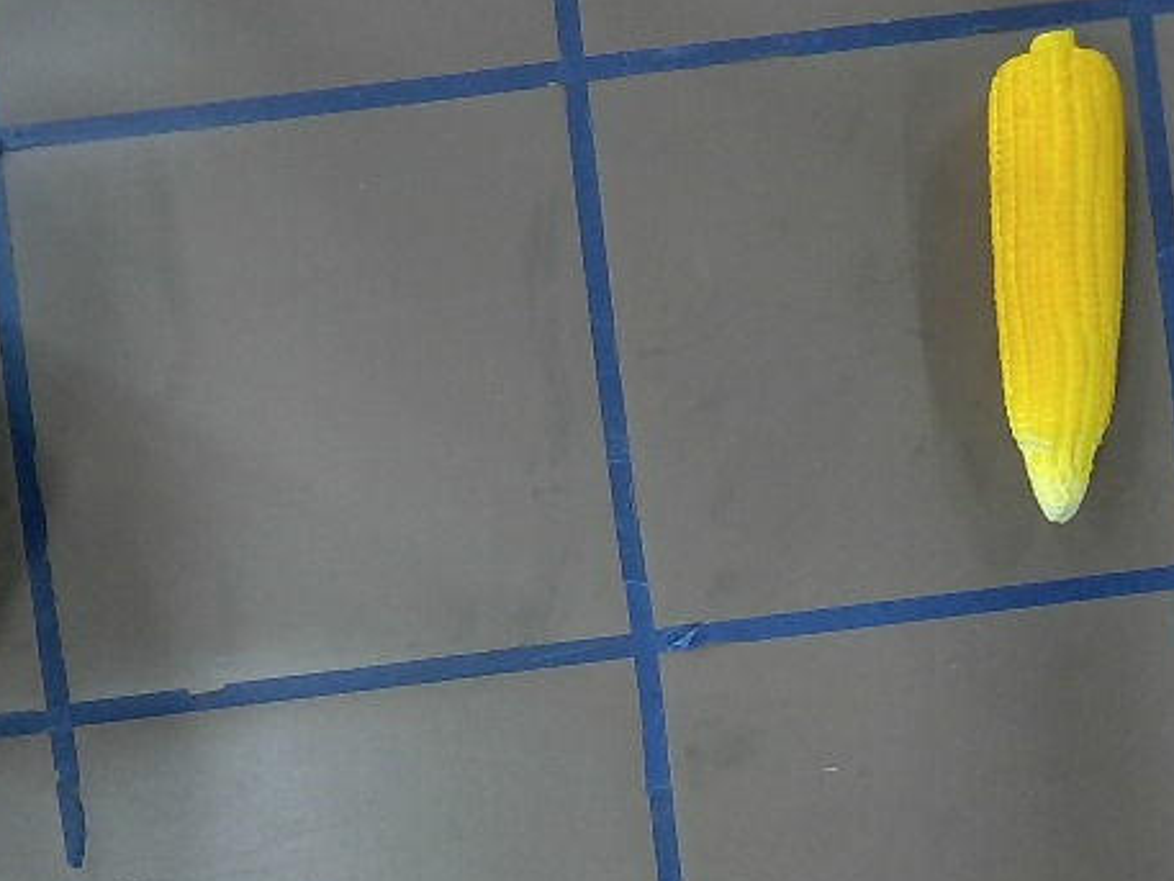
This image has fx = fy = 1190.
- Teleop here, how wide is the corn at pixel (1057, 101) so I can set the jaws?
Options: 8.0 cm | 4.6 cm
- 4.6 cm
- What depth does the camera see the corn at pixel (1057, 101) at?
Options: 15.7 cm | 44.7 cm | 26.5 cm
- 44.7 cm
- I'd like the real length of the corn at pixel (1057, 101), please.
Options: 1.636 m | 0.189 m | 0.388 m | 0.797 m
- 0.189 m
